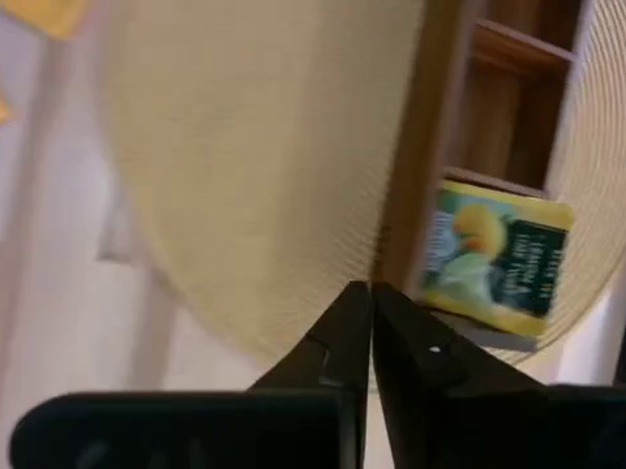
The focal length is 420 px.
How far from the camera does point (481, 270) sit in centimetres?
20.4

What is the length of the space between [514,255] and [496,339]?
0.041 meters

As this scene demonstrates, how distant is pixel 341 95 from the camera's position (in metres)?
0.243

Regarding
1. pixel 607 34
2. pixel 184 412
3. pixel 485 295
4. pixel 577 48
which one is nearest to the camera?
pixel 184 412

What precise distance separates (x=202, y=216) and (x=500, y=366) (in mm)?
190

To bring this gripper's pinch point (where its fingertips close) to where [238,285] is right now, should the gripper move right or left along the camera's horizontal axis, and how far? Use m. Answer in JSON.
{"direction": "left", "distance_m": 0.057}

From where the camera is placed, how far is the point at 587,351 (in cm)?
29.4

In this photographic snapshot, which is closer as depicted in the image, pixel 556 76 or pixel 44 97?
pixel 44 97

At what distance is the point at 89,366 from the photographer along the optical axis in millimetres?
223

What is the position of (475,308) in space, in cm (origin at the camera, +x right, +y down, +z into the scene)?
(7.9, 3.6, 20.4)

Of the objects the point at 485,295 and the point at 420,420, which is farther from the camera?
the point at 485,295

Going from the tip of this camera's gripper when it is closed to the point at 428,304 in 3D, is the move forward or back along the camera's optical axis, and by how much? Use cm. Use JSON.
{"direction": "forward", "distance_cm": 10.2}

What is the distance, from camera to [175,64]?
222 mm

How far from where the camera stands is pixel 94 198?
0.717 ft

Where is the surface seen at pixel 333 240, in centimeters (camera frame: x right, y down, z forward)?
(1.2, 0.3, 24.8)

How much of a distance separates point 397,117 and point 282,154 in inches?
2.88

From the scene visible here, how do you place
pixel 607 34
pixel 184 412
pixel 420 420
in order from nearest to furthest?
pixel 184 412
pixel 420 420
pixel 607 34

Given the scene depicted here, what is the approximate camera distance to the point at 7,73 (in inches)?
8.11

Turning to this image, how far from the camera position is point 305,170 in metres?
0.241

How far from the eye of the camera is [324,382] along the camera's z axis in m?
0.060

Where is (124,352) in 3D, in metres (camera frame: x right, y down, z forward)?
(-0.098, 0.061, 0.227)

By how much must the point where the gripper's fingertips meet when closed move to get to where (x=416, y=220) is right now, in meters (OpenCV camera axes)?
(0.037, -0.025, 0.107)

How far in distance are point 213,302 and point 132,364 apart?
5.1 cm

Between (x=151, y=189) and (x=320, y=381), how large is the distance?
0.619 ft

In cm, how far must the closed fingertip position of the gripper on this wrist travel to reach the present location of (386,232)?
14.0
